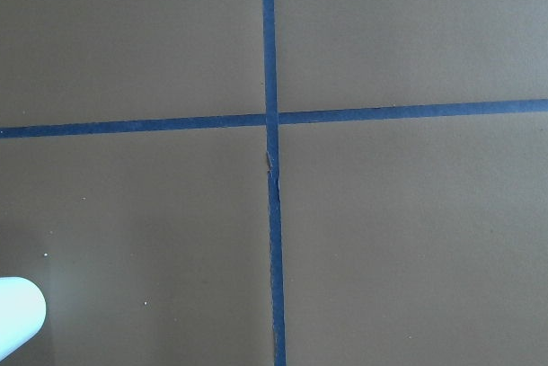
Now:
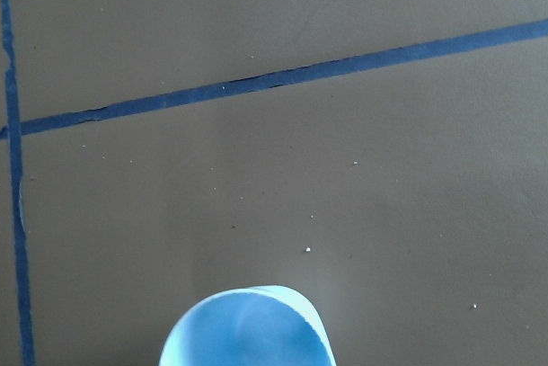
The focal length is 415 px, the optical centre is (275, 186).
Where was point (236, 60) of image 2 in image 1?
[13, 114]
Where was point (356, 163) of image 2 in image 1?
[84, 199]
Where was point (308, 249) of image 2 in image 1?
[46, 254]
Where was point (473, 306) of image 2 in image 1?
[145, 303]
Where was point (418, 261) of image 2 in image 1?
[115, 270]
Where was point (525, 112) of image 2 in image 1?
[196, 179]
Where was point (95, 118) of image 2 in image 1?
out of view
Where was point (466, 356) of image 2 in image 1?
[136, 335]
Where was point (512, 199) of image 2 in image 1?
[179, 235]
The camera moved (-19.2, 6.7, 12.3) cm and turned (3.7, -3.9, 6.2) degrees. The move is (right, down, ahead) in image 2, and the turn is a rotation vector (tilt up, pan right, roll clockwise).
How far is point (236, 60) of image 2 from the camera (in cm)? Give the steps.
Same point in image 1: (13, 114)
Lens distortion: small
Corrected for the turn = (13, 114) rotated by (-3.7, 3.9, -6.2) degrees = (48, 169)
Parallax in x = 48 - 236 = -188 px
Pixels from centre = 48 - 275 = -227 px
Depth = (focal length · move right - pixels from centre · move ahead) / parallax = (415 · (-19.2) - (-227) · 12.3) / (-188) = (-7968 - (-2792.1)) / (-188) = -5175.9 / (-188) = 27.5 cm
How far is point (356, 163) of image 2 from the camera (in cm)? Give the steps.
Same point in image 1: (84, 199)
Lens distortion: small
Corrected for the turn = (84, 199) rotated by (-3.7, 3.9, -6.2) degrees = (120, 244)
Parallax in x = 120 - 356 = -236 px
Pixels from centre = 120 - 275 = -155 px
Depth = (focal length · move right - pixels from centre · move ahead) / parallax = (415 · (-19.2) - (-155) · 12.3) / (-236) = (-7968 - (-1906.5)) / (-236) = -6061.5 / (-236) = 25.7 cm
